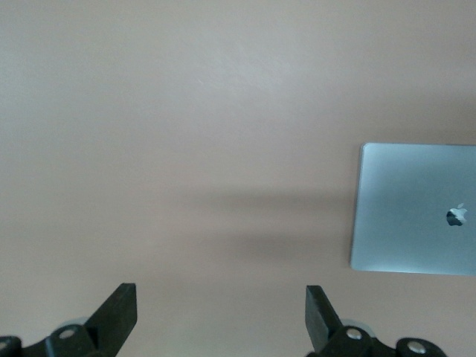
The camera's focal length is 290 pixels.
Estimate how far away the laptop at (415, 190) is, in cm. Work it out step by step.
Real span ≈ 20.8 cm
Opposite edges: (412, 272), (417, 144)
Span in the image = sqrt((417 - 412)^2 + (272 - 144)^2) = 128 px
Depth = focal length * real span / span in the image = 290 * 20.8 / 128 = 47.1 cm
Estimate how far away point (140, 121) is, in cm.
45.4
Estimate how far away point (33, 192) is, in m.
0.487
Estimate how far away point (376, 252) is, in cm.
46.5
